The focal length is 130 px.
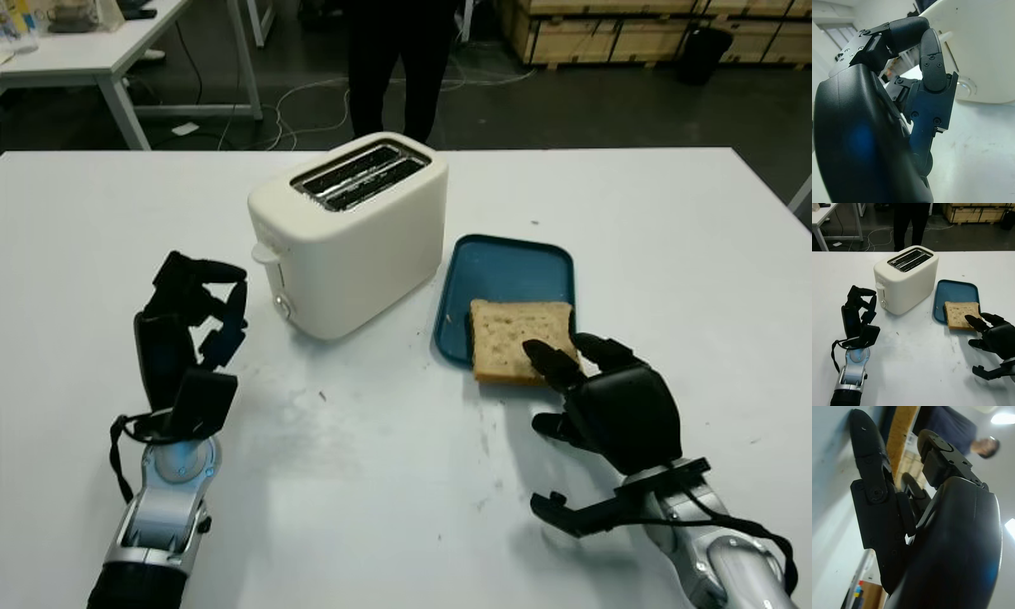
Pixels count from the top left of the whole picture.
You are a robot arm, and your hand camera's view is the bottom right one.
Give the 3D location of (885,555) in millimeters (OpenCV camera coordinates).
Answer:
(-16, 28, 73)

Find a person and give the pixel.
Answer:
[957,427]

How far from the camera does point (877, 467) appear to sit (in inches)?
3.03

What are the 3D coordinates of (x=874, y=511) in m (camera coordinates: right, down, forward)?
(-0.023, 0.003, 0.075)

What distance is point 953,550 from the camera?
58 millimetres

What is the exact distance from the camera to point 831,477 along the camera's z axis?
8.7cm

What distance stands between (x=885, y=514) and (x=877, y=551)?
0.02 m

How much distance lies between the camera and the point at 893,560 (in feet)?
0.24

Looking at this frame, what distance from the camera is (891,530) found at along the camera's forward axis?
0.07 m

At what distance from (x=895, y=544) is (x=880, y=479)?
0.128 ft

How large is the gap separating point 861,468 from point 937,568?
0.224 feet

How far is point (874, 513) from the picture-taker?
75 mm

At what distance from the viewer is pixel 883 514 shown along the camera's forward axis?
7.5 centimetres

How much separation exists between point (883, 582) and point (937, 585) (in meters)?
0.03

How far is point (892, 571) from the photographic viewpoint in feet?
0.23
